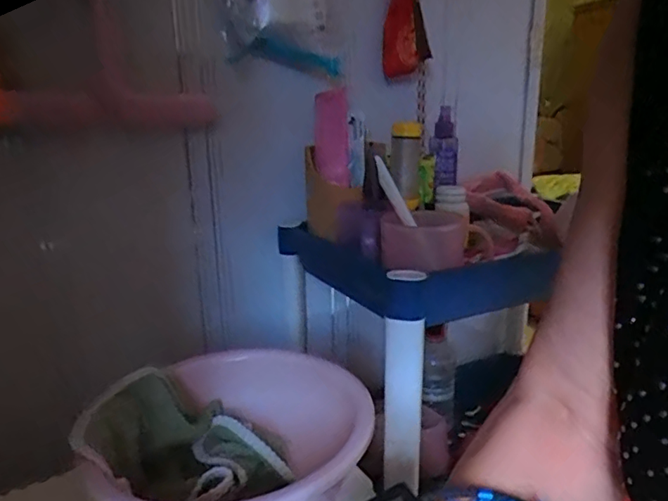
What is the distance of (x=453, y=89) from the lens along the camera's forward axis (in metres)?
0.819

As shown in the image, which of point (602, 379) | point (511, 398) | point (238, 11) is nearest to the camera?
point (602, 379)

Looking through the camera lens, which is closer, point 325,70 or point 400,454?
point 400,454

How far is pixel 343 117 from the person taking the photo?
0.694 metres

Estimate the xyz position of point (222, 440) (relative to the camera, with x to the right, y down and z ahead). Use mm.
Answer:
(-98, 167, 464)

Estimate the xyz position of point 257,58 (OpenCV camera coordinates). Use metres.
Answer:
(-0.101, -0.254, 0.697)

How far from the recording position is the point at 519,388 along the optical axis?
1.069 feet

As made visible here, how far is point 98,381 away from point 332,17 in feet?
2.177

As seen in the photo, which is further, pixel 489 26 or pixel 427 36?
pixel 489 26

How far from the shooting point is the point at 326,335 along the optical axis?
807mm

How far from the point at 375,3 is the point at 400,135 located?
0.815 feet

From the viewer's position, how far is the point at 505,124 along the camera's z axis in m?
0.898

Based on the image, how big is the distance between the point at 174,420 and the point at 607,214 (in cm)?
36.3

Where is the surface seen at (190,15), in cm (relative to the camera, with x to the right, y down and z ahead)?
(-18.9, -30.9, 69.5)

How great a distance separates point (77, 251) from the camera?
66.8 cm

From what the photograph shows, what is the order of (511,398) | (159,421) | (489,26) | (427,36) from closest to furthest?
(511,398), (159,421), (427,36), (489,26)

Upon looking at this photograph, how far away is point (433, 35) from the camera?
0.774 meters

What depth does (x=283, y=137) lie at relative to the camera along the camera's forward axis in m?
0.770

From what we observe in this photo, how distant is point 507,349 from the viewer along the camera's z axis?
1033mm

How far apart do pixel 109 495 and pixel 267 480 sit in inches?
5.58

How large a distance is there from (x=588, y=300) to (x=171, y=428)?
1.107ft

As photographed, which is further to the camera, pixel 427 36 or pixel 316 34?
pixel 427 36

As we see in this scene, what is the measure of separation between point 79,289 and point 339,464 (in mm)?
517
